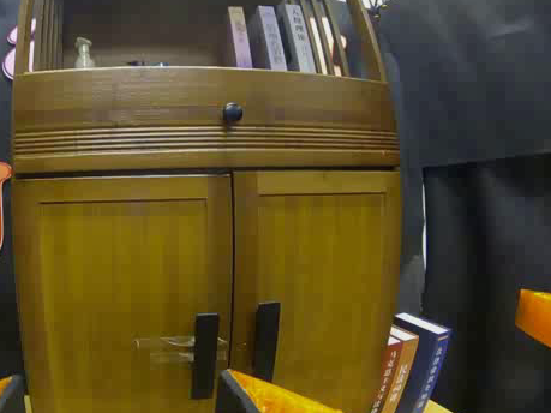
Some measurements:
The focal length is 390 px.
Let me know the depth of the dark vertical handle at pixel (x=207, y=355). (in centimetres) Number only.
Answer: 44.4
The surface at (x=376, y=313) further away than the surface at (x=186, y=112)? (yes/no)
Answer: Yes.
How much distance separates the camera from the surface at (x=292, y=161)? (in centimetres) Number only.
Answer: 49.3
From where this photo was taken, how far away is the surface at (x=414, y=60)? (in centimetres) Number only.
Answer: 121.5
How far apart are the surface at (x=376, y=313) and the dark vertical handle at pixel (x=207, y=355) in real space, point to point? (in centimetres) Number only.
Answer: 26.8
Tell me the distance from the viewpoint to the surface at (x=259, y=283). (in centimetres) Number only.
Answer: 48.7
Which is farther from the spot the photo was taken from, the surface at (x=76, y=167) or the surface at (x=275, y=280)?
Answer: surface at (x=275, y=280)
